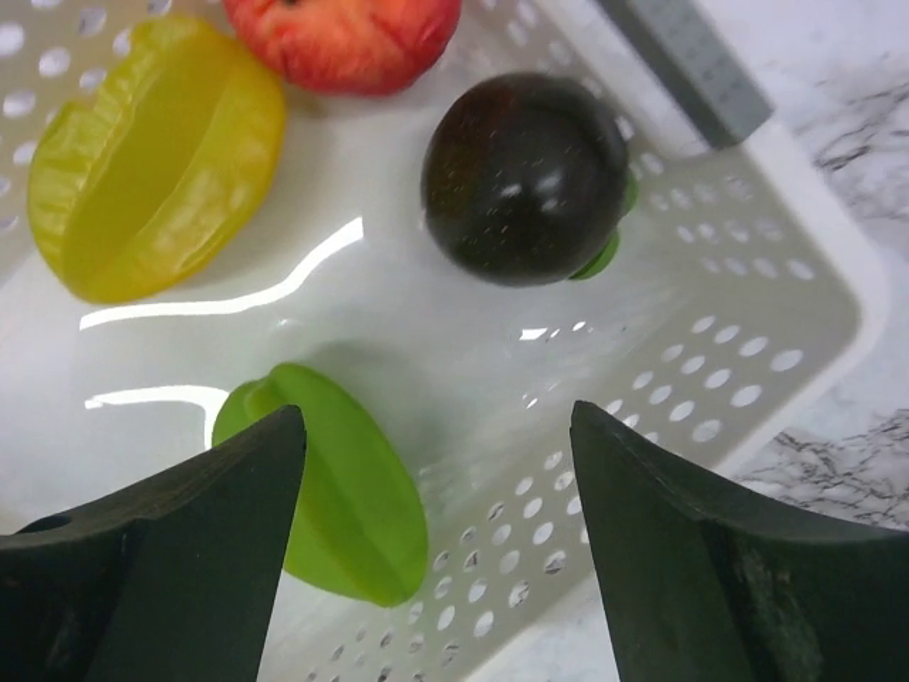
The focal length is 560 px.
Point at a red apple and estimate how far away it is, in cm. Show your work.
Pixel: (330, 46)
Edge pixels: (249, 47), (445, 47)
Span in pixels = 445 - 249 = 196 px
True span ≈ 5.3 cm
Depth = focal length × true span / span in pixels = 560 × 5.3 / 196 = 15.1 cm
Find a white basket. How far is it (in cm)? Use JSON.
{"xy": [740, 299], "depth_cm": 19.1}
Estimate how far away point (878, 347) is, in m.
0.233
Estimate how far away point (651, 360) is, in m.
0.211
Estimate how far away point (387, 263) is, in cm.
21.2
